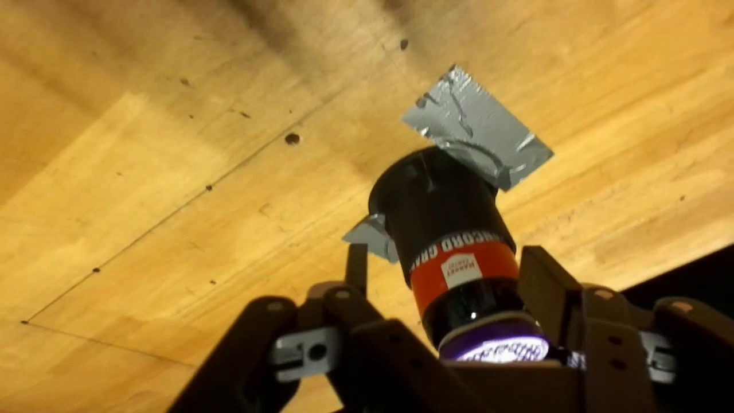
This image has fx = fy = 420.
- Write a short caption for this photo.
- Gripper at a dark bottle
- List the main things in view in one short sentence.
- A dark bottle with a purple cap, a black holder, pieces of tape, a wooden surface and a gripper are in view.
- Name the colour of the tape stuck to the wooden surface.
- Silver-grey
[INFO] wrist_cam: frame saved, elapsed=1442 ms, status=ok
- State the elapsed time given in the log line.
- The elapsed time is 1442 ms.
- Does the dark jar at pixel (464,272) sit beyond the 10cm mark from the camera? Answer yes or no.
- yes
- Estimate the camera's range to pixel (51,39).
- 20.2cm
